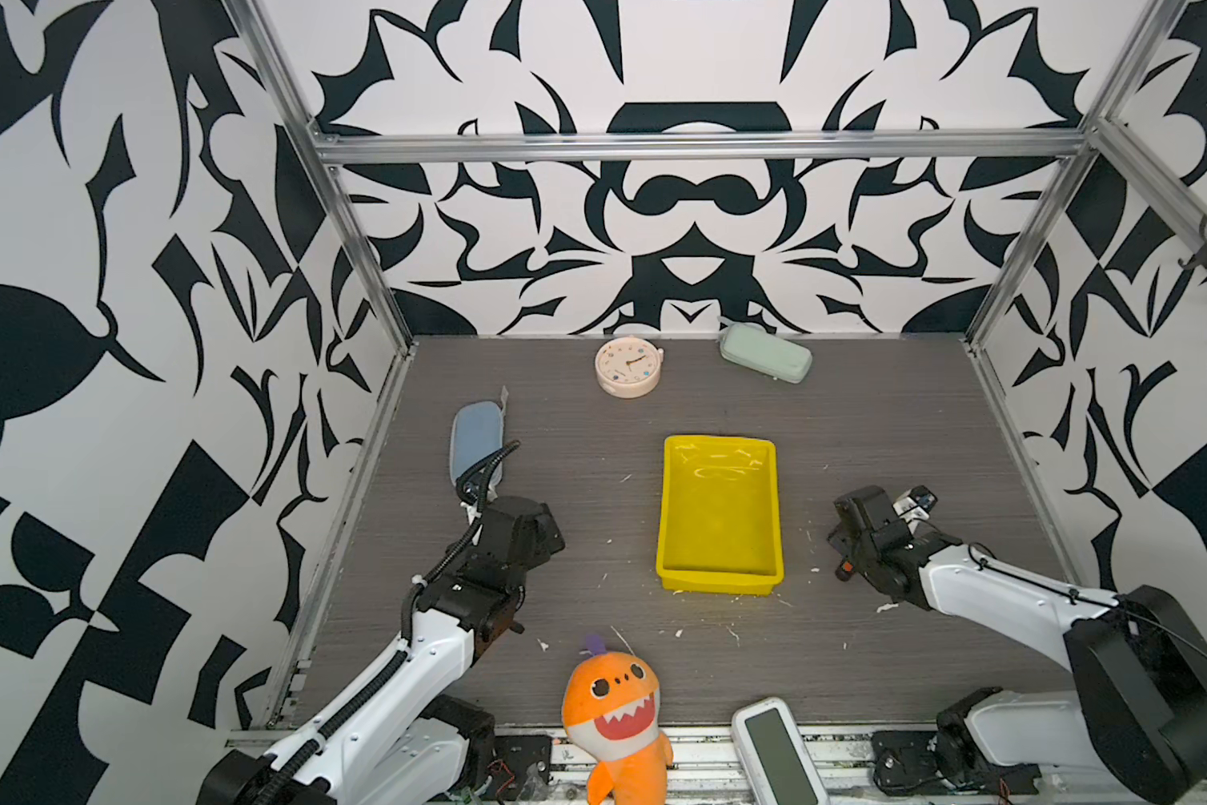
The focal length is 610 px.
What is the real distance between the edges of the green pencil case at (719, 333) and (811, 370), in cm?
19.8
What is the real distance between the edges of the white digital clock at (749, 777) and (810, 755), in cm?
7.8
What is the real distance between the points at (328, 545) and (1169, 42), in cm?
144.0
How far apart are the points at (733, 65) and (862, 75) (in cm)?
19.2
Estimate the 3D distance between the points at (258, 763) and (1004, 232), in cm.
125.0
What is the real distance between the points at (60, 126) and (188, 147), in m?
0.166
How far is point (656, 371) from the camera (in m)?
1.148
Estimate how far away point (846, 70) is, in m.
0.889
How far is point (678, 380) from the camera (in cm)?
117.3
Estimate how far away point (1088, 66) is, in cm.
88.9
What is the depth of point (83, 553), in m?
0.589
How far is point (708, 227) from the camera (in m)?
1.089
